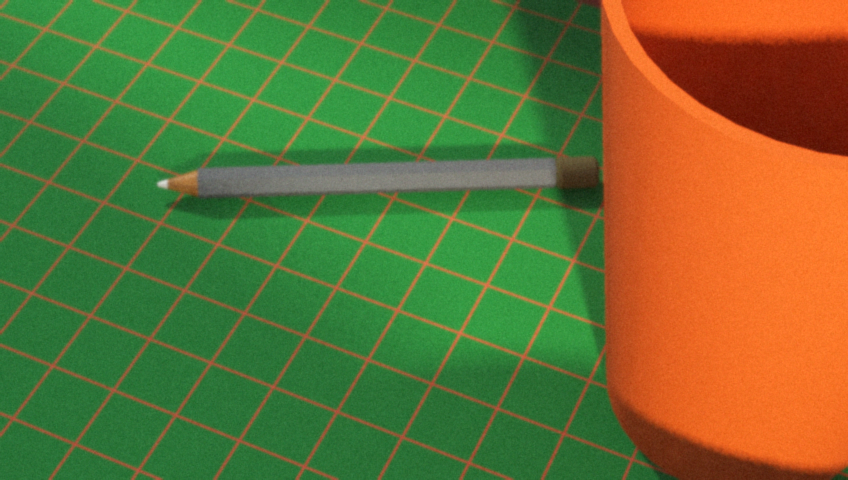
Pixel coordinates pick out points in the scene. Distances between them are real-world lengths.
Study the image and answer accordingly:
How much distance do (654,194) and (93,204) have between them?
0.530 feet

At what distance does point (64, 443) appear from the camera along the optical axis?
0.35 metres

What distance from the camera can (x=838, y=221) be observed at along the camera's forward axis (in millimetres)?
259

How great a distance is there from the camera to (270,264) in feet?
1.24

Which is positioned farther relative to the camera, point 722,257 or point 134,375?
point 134,375

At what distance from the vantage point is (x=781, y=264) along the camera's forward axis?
0.27 m

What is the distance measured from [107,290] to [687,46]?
0.468ft

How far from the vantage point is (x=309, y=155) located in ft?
1.32

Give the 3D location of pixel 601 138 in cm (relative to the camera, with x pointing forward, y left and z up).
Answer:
(40.9, -4.4, 2.5)

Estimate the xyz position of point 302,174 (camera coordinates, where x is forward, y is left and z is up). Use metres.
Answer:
(0.389, 0.029, 0.016)

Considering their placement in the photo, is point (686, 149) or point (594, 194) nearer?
point (686, 149)

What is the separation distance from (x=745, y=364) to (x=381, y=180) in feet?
0.39

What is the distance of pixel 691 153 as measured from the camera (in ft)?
0.86

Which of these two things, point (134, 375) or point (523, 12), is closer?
point (134, 375)

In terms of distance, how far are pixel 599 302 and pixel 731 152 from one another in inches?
4.78

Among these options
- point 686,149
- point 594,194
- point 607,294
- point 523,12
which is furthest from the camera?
point 523,12

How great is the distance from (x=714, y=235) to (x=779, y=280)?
0.044 ft

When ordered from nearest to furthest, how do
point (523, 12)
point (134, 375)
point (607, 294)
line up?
point (607, 294) < point (134, 375) < point (523, 12)

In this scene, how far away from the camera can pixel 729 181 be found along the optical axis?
0.858ft

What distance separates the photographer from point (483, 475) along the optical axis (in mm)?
343

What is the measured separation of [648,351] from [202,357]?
102mm

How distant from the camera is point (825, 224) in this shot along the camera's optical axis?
0.26 m

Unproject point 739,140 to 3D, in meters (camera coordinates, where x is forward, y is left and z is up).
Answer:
(0.253, -0.049, 0.015)
